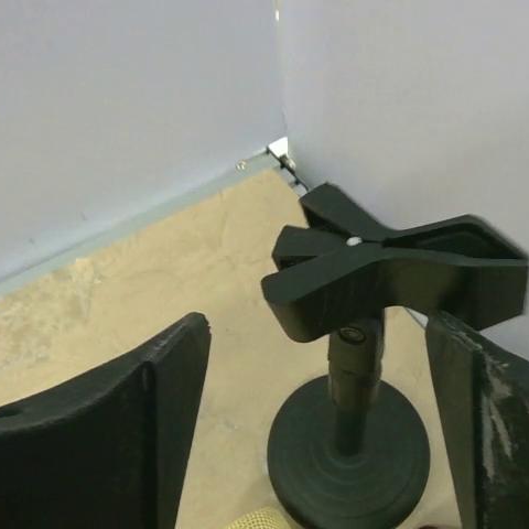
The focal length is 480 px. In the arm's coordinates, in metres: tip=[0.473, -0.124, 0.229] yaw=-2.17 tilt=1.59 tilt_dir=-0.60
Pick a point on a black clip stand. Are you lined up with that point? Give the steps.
Black clip stand: at (357, 267)
Where the gripper would land if lowered straight down: (317, 321)
Offset right in the picture: about 0.013 m
Offset up in the picture: about 0.009 m
Picture right, in the arm's axes = (cos(yaw), sin(yaw)) = (cos(-2.17), sin(-2.17)) = (-0.564, -0.826)
Picture up, in the arm's axes = (-sin(yaw), cos(yaw)) = (0.826, -0.564)
Move = offset right * picture right + offset up * picture up = 0.013 * (-0.564, -0.826) + 0.009 * (0.826, -0.564) = (0.000, -0.016) m
Goal = tip + move = (0.473, -0.124) + (0.000, -0.016) = (0.473, -0.140) m
Length of the move = sqrt(0.000^2 + (-0.016)^2) = 0.016 m
Lined up (within 0.02 m)? 0.016 < 0.02, so yes
